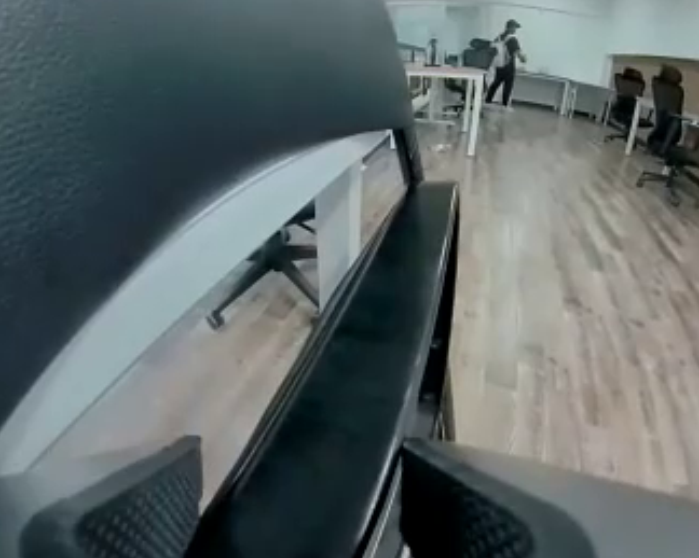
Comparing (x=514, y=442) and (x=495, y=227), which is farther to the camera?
(x=495, y=227)

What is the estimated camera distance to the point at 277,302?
1276 millimetres

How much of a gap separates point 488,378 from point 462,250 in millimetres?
747

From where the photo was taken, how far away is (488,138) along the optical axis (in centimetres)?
351.2

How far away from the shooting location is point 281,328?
1162 mm

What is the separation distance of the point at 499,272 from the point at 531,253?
0.965 ft

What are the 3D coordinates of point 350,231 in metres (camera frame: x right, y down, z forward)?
(0.002, -0.067, 0.457)

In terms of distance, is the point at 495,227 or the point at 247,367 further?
the point at 495,227

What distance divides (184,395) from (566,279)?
1.645m

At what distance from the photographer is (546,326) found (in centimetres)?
117.5

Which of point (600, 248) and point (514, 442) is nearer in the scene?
point (514, 442)

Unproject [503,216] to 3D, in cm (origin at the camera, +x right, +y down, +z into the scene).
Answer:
(92.9, -37.1, 190.0)

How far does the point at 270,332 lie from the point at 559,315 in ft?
3.712

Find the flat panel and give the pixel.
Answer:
(346,410)

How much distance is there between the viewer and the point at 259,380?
98.4cm

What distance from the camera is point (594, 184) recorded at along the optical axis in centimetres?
248.9

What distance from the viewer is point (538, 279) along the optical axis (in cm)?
141.2

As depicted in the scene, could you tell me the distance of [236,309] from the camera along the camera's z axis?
1230mm
